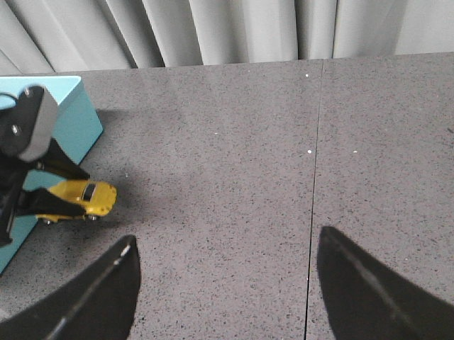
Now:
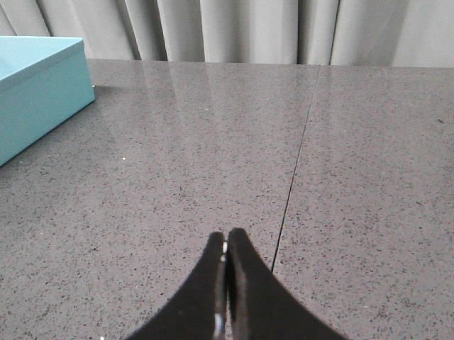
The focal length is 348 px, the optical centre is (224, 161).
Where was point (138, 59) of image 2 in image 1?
[135, 67]
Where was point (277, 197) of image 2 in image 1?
[300, 243]
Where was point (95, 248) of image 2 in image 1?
[143, 318]
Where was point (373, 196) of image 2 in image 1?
[390, 234]
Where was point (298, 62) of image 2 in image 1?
[299, 57]
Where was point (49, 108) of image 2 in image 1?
hidden
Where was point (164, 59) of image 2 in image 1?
[161, 64]
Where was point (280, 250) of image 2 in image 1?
[310, 306]
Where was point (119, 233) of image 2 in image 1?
[161, 298]
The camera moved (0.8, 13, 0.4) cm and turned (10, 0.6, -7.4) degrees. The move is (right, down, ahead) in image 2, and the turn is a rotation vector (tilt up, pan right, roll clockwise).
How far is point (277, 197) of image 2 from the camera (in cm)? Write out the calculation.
Match in image 1: (300, 243)
Lens distortion: small
Corrected for the turn = (300, 243) rotated by (-10, -0.6, 7.4) degrees = (285, 320)
Parallax in y = 320 - 197 = 123 px
Pixels from centre = 320 - 161 = 159 px
Depth = (focal length * move down - pixels from centre * move ahead) / parallax = (348 * 13 - 159 * 0.4) / 123 = (4524 - 63.6) / 123 = 4460.4 / 123 = 36.3 cm
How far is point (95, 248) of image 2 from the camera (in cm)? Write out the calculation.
Match in image 1: (143, 318)
Lens distortion: small
Corrected for the turn = (143, 318) rotated by (-10, -0.6, 7.4) degrees = (105, 385)
Parallax in y = 385 - 248 = 137 px
Pixels from centre = 385 - 161 = 224 px
Depth = (focal length * move down - pixels from centre * move ahead) / parallax = (348 * 13 - 224 * 0.4) / 137 = (4524 - 89.6) / 137 = 4434.4 / 137 = 32.4 cm
